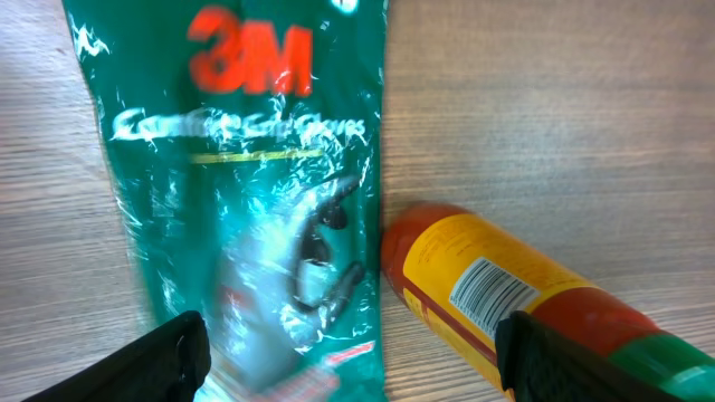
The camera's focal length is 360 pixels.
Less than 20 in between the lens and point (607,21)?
Yes.
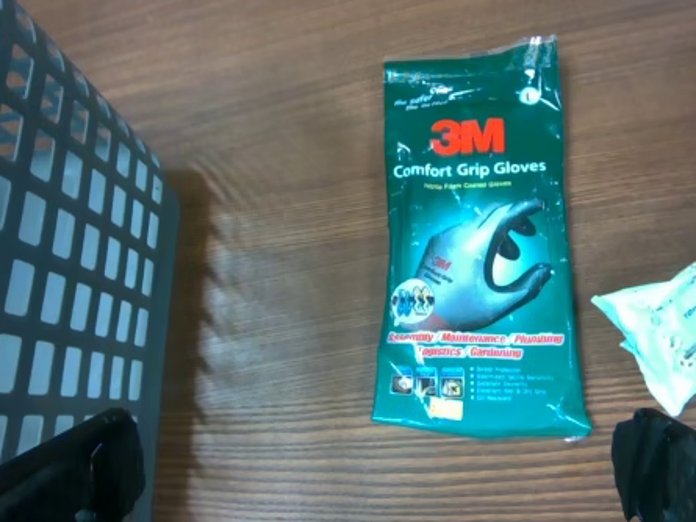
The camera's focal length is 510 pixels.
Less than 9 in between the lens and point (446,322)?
No.
